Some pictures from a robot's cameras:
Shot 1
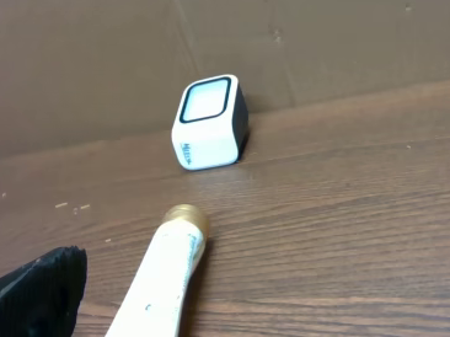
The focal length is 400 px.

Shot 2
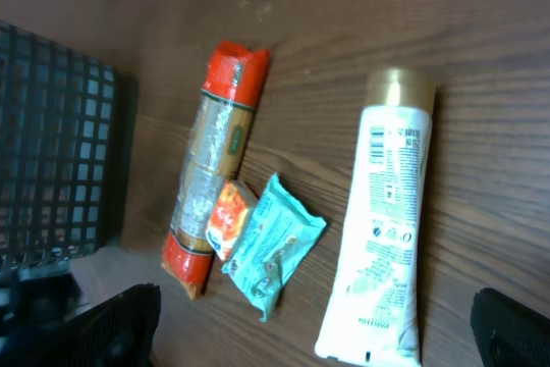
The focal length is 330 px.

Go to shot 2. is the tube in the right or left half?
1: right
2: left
1
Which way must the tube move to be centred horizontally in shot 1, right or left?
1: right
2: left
1
